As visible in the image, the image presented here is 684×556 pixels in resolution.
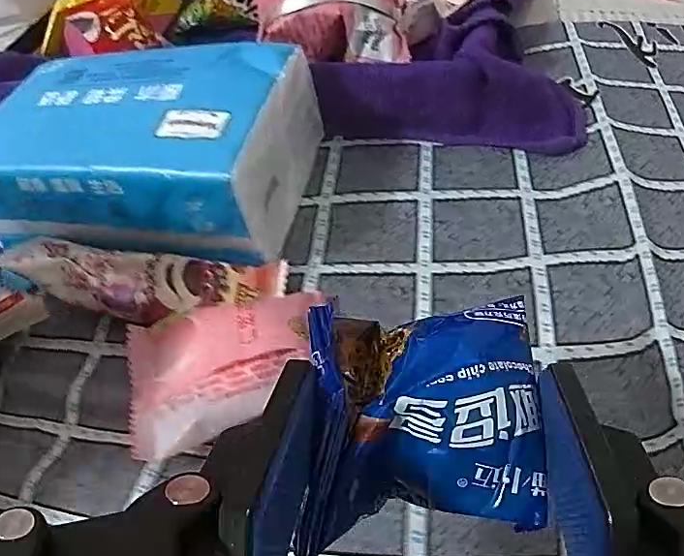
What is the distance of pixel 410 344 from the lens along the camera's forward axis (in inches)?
4.77

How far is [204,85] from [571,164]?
15.8 centimetres

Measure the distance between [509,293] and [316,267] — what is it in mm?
74

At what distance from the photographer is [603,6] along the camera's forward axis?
33.9cm

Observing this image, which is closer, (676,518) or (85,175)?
(676,518)

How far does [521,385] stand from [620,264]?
0.387 feet

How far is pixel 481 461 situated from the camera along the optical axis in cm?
10.4

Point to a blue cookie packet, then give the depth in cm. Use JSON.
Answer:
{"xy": [457, 419], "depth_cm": 10.7}

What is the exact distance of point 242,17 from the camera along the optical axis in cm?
35.2

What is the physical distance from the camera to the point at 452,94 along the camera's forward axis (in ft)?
0.815

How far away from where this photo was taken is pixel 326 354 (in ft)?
0.398

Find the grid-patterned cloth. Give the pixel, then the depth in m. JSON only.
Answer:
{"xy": [661, 245], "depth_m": 0.206}

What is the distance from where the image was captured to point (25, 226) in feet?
0.799

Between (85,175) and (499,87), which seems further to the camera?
(499,87)

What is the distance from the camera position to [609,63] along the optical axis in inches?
11.13

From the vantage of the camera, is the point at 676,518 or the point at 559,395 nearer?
the point at 676,518

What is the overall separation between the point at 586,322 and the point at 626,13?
256mm

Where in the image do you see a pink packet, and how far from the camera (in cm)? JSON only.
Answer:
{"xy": [215, 361], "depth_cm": 18.4}

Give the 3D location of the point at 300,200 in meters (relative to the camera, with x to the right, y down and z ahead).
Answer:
(-0.018, -0.033, 0.257)

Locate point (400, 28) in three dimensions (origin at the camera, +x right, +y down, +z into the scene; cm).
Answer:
(2.8, -12.7, 28.5)
